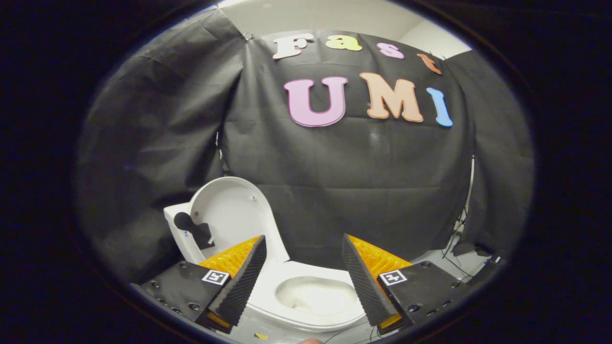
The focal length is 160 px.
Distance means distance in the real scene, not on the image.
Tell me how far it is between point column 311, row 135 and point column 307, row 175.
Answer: 8.3 in.
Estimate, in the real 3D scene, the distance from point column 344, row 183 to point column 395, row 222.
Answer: 14.5 in.
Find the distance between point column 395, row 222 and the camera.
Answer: 27.0 in.
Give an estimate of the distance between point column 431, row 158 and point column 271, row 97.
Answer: 36.1 in.
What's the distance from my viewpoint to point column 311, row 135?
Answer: 27.4 in.
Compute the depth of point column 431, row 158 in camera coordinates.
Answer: 24.8 in.
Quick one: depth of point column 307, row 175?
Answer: 28.2 in.
